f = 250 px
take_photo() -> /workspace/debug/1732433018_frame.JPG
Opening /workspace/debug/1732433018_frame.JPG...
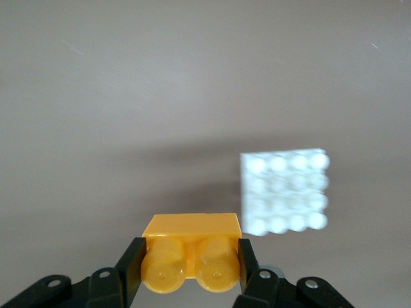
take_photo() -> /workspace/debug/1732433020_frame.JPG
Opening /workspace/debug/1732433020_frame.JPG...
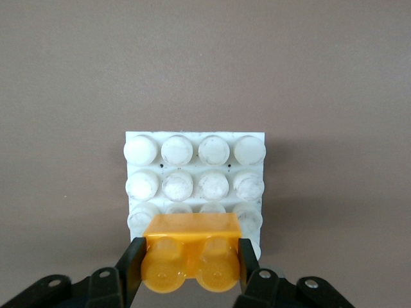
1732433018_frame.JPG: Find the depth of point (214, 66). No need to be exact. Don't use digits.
thirty-four centimetres

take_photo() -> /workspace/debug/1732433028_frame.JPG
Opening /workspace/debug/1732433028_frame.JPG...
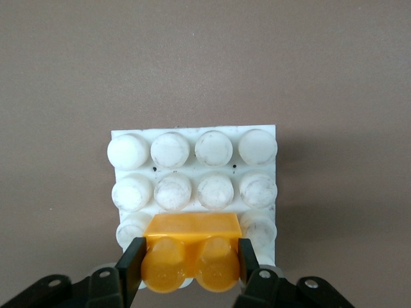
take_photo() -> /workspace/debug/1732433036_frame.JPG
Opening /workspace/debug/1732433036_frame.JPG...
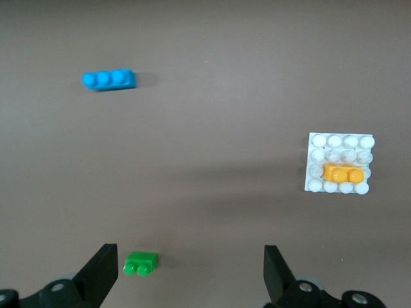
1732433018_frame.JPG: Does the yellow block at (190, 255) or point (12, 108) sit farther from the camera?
point (12, 108)

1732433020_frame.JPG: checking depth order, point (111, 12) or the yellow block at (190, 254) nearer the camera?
the yellow block at (190, 254)

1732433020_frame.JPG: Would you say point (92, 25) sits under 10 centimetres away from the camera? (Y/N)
N

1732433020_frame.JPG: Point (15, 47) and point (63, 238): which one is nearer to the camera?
point (15, 47)

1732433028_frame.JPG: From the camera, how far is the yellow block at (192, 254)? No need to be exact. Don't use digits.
fifteen centimetres

